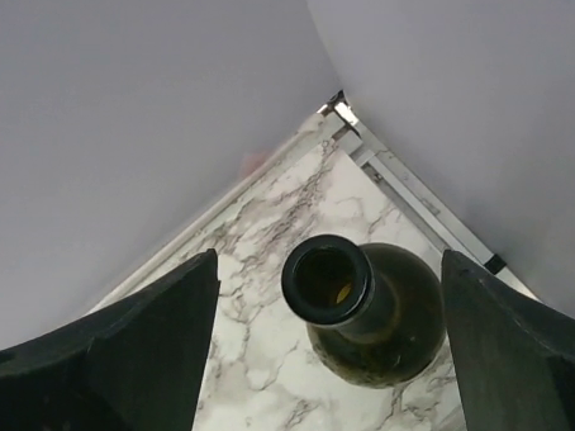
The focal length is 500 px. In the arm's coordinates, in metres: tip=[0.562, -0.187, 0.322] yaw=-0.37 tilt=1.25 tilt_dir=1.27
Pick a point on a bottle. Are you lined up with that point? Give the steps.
Bottle: at (366, 301)
Going straight down, the gripper lands at: (337, 275)
Offset right in the picture: about 0.010 m
Offset up in the picture: about -0.009 m
Picture right, in the arm's axes = (cos(yaw), sin(yaw)) = (cos(-0.37), sin(-0.37)) = (0.932, -0.362)
Picture up, in the arm's axes = (-sin(yaw), cos(yaw)) = (0.362, 0.932)
Move = offset right * picture right + offset up * picture up = 0.010 * (0.932, -0.362) + (-0.009) * (0.362, 0.932) = (0.006, -0.012) m
Target = tip + move = (0.562, -0.187) + (0.006, -0.012) = (0.568, -0.199) m
Distance to move = sqrt(0.006^2 + (-0.012)^2) = 0.013 m
Lined up (within 0.02 m)? 0.013 < 0.02, so yes
